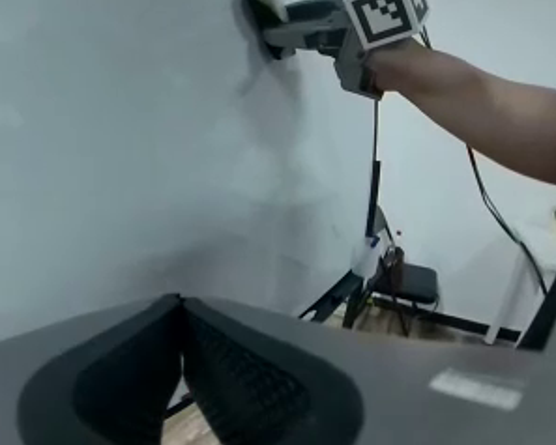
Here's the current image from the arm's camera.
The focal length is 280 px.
[request] How far is the surface at <401, 47> from where the picture was taken (millimetres)?
[reply] roughly 301 mm
[request] In this image, is the surface at <143, 161> over 340 mm away from the camera?
[reply] no
[request] What's the length of the vector from the surface at <289, 141> to the surface at <382, 73> (millimetres)?
[reply] roughly 187 mm
[request] Which is closer: the surface at <182, 68>, the surface at <289, 141>?
[reply] the surface at <182, 68>
